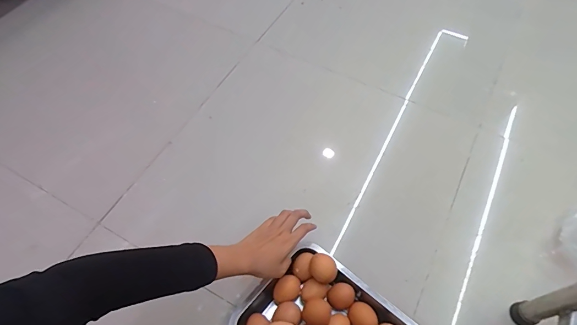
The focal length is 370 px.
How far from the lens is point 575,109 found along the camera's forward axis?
1329mm

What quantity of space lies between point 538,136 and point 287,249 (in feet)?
4.19

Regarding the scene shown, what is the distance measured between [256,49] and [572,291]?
819 millimetres

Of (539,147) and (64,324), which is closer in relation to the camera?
(64,324)

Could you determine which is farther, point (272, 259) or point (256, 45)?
point (256, 45)

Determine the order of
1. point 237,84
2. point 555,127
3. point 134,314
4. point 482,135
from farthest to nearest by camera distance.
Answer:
point 555,127 → point 237,84 → point 482,135 → point 134,314

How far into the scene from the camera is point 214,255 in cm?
47.8

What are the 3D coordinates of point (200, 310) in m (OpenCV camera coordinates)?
(-0.152, 0.256, 0.642)

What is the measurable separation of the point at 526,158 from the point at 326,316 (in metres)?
1.22

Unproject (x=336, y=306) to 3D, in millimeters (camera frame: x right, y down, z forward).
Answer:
(82, 244, 629)

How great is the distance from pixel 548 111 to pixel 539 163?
202 mm

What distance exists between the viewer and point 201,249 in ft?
1.56

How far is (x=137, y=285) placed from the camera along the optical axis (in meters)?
0.40

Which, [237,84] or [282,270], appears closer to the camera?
[282,270]

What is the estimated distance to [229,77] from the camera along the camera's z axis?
0.92m

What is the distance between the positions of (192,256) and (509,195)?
136.1 cm

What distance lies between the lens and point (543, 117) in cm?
140.5

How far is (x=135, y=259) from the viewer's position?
0.41 metres

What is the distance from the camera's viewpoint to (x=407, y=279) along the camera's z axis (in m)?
0.67

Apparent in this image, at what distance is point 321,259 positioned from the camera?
24.12 inches

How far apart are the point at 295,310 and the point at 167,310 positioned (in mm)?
221

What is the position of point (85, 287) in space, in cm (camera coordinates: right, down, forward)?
(-19.7, 12.1, 36.1)

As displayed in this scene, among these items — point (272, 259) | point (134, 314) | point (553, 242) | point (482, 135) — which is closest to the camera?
point (272, 259)
